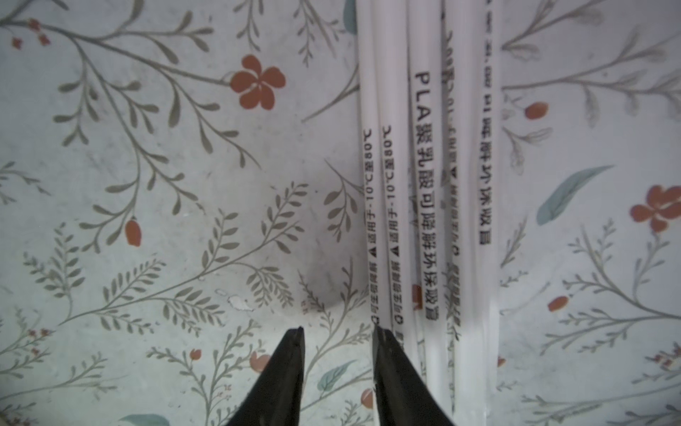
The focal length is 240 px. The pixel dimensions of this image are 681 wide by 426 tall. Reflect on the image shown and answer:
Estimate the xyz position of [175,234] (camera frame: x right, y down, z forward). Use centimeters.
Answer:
(-6.9, 1.0, 10.2)

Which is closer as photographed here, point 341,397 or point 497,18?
point 497,18

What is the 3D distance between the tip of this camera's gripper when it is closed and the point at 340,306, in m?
0.02

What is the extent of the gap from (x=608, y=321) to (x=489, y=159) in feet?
0.29

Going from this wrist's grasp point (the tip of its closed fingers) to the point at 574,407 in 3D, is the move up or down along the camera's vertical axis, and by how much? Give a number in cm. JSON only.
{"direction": "down", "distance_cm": 3.9}

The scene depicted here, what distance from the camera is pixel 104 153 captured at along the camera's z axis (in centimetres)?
9.5

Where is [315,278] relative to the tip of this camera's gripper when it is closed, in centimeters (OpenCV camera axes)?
(-1.0, -2.2, 0.9)

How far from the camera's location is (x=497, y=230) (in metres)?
0.10

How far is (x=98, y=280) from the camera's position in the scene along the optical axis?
4.25 inches

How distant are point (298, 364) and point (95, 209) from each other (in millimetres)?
104

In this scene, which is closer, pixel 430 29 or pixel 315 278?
pixel 430 29

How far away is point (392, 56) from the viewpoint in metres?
0.08

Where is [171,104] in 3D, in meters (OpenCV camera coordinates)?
(-0.063, -0.037, 0.091)

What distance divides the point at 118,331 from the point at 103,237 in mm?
44

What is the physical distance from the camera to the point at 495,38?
0.08m

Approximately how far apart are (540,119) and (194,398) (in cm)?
19.3

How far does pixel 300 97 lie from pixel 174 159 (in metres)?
0.06

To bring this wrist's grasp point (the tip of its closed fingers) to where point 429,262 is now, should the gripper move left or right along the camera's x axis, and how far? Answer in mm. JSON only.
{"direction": "right", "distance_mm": 38}

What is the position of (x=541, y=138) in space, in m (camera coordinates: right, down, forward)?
(0.077, -0.025, 0.089)

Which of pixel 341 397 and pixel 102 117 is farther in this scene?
pixel 341 397

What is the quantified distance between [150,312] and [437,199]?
0.14 meters

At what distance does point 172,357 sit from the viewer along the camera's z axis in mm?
116

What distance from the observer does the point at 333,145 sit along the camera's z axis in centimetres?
9.2

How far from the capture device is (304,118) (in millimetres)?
90

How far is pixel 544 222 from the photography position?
96mm
